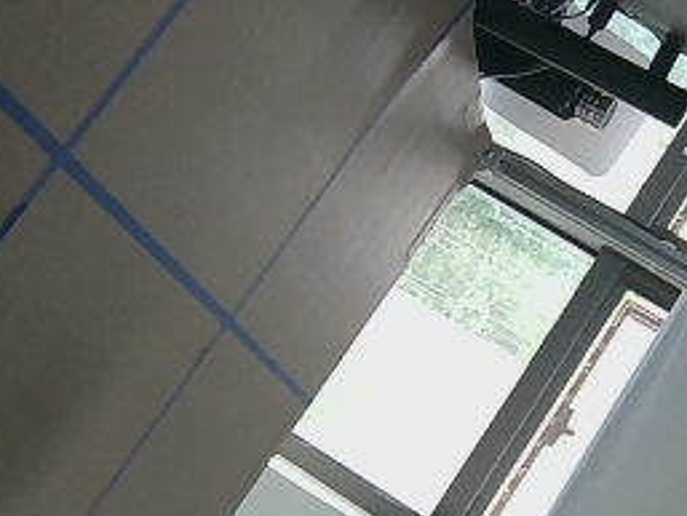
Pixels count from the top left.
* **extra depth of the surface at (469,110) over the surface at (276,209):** 30 cm.
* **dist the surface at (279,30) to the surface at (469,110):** 51 cm.
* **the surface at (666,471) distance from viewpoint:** 236 cm.
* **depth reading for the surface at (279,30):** 94 cm.
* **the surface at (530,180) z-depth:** 158 cm.
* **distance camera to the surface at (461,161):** 151 cm.
